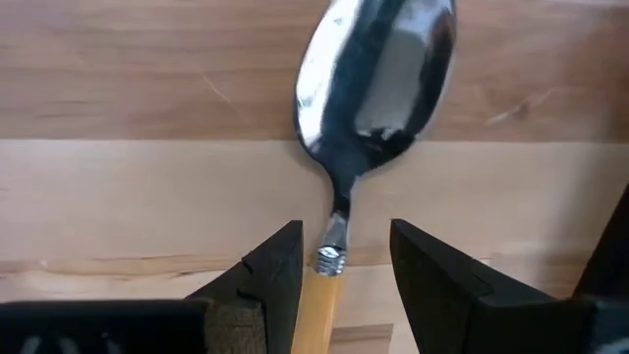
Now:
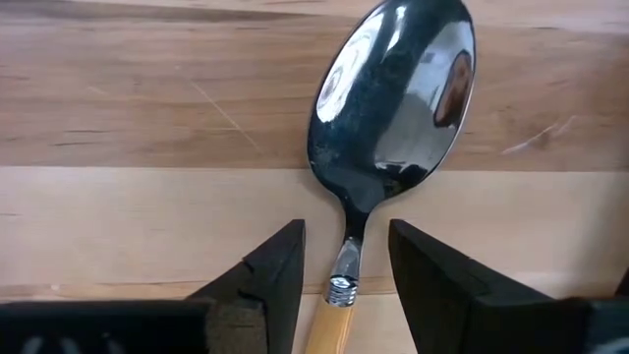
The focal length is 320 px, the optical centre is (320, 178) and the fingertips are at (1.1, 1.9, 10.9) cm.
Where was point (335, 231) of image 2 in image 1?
[322, 202]
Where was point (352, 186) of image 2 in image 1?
[338, 156]
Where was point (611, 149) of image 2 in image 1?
[586, 121]
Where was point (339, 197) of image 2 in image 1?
[326, 168]
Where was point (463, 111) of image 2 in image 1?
[446, 80]
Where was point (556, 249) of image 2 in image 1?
[535, 218]
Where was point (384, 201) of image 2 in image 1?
[371, 172]
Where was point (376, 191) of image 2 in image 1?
[362, 159]
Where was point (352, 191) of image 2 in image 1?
[339, 161]
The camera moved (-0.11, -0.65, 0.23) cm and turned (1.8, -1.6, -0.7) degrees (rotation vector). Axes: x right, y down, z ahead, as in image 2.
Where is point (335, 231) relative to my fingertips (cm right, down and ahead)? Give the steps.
Match in image 1: (322, 202)
Lens distortion: small
Corrected for the turn = (322, 202) rotated by (-1.8, 1.6, 0.7) degrees = (331, 212)
Shift in y = 212 - 231 = -19 px
Pixels from centre = 212 - 178 = 34 px
Depth = (focal length * move down - pixels from centre * move ahead) / shift = (320 * (-0.65) - 34 * 0.23) / (-19) = (-208 - 7.82) / (-19) = -215.82 / (-19) = 11.4 cm
Right of the camera = (x - centre x) * depth / focal length = (335 - 320) * 11.4 / 320 = 0.5 cm
Down from the camera = (y - centre y) * depth / focal length = (231 - 178) * 11.4 / 320 = 1.9 cm
Offset = (right, down, depth) - fingertips = (0.5, 1.9, 11.4) - (1.1, 1.9, 10.9) = (-0.6, 0.0, 0.5) cm
Between the fingers? yes
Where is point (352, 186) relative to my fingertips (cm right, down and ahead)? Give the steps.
Match in image 1: (338, 156)
Lens distortion: small
Corrected for the turn = (338, 156) rotated by (-1.8, 1.6, 0.7) degrees = (347, 166)
Shift in y = 166 - 186 = -20 px
Pixels from centre = 166 - 178 = -12 px
Depth = (focal length * move down - pixels from centre * move ahead) / shift = (320 * (-0.65) - (-12) * 0.23) / (-20) = (-208 - (-2.76)) / (-20) = -205.24 / (-20) = 10.3 cm
Right of the camera = (x - centre x) * depth / focal length = (352 - 320) * 10.3 / 320 = 1.0 cm
Down from the camera = (y - centre y) * depth / focal length = (186 - 178) * 10.3 / 320 = 0.3 cm
Offset = (right, down, depth) - fingertips = (1.0, 0.3, 10.3) - (1.1, 1.9, 10.9) = (-0.1, -1.6, -0.6) cm
Between the fingers? maybe
